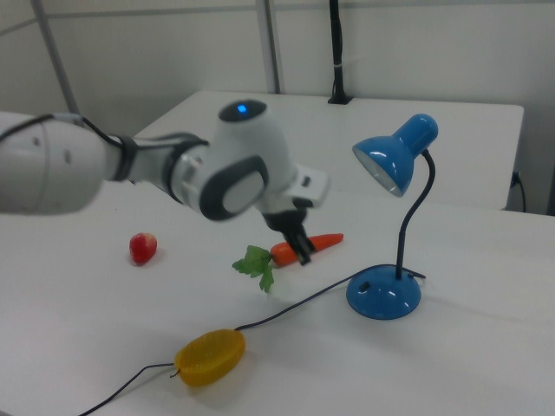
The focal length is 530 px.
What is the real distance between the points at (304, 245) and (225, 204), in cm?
20.9
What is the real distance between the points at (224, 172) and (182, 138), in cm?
11.9
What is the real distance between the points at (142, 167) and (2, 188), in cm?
25.4
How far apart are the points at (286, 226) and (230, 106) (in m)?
0.225
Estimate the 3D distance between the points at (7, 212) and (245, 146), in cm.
30.9
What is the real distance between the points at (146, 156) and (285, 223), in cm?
24.5
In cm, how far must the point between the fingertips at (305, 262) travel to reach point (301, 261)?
1.9
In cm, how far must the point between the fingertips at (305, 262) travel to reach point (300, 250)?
9.6
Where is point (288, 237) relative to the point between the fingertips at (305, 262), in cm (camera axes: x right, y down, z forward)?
-3.4, -5.1, -8.4
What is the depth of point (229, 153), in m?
0.716
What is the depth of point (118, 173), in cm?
72.4
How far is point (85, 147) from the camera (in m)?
0.566
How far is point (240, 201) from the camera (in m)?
0.732
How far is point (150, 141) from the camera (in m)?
0.762
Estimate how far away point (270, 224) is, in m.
0.862
